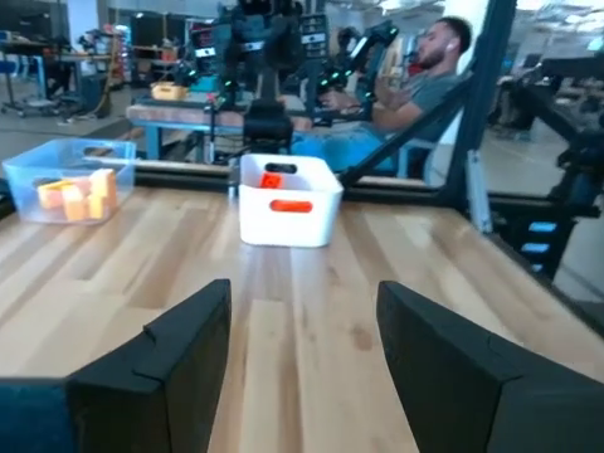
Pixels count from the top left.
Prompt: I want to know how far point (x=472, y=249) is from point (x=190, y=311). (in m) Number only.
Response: 0.61

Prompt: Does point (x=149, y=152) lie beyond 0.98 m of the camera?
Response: yes

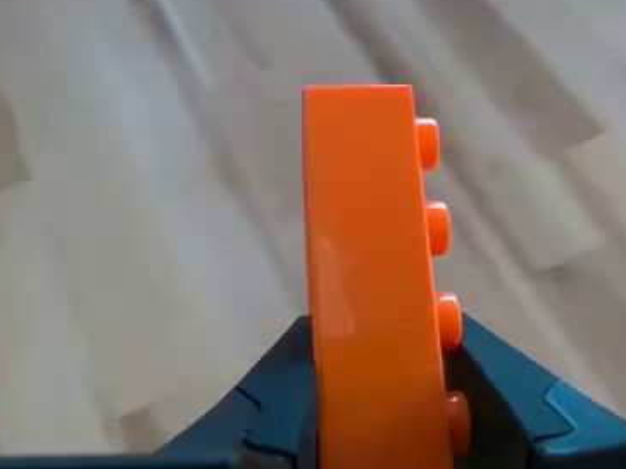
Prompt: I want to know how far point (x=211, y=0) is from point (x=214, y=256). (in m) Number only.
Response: 0.17

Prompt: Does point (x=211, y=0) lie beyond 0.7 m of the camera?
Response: no

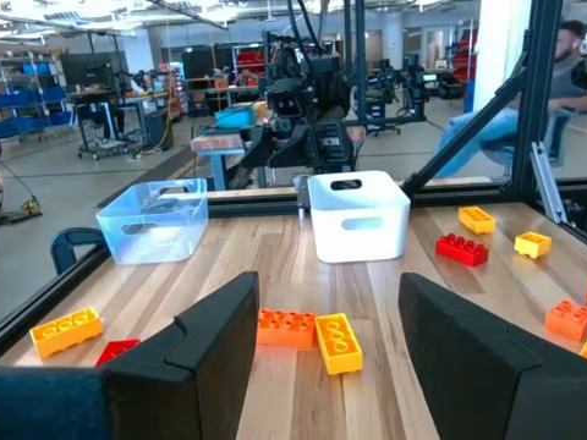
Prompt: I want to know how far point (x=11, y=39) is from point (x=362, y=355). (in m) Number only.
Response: 5.36

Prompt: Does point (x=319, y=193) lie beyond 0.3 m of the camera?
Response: yes

